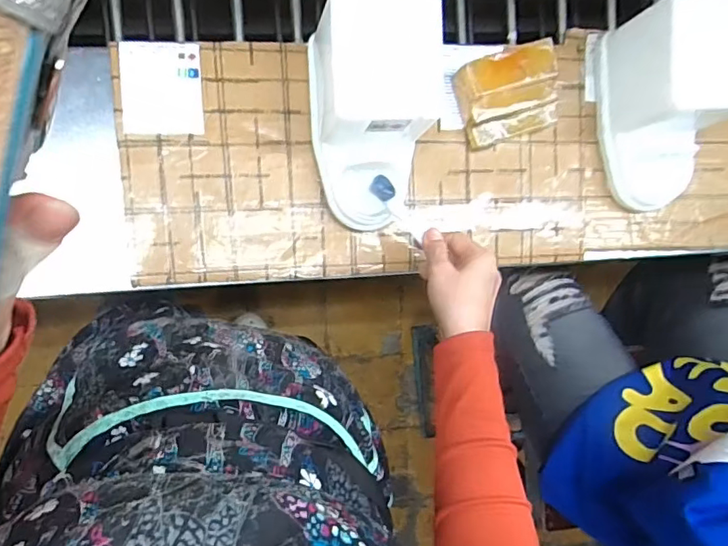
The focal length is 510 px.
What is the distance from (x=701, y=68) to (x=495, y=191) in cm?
20.4

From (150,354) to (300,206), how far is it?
0.226m

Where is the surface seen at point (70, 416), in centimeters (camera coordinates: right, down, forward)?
(-21.4, 10.3, 33.8)

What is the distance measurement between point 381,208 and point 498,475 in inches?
10.71

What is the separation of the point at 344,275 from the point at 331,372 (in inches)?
5.01

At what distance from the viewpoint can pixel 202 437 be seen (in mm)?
292

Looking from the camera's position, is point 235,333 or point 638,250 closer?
point 235,333

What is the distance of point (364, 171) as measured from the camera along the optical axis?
1.713 ft

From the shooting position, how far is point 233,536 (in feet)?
0.660

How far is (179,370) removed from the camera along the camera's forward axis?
1.160ft

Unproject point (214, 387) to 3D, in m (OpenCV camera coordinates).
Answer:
(-0.109, 0.083, 0.352)

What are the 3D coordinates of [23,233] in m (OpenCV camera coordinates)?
(-0.098, -0.011, 0.139)

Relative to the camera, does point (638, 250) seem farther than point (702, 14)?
Yes

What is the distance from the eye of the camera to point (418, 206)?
576 millimetres

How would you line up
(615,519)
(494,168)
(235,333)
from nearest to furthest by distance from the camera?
1. (235,333)
2. (494,168)
3. (615,519)

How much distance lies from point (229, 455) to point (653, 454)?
23.76 inches

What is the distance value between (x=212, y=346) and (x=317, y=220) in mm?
199

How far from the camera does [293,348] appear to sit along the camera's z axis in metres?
0.461

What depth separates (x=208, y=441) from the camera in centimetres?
29.1

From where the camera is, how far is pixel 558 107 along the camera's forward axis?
0.615 meters

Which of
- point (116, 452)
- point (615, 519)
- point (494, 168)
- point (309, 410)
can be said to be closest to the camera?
point (116, 452)

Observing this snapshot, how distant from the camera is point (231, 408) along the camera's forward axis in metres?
0.354
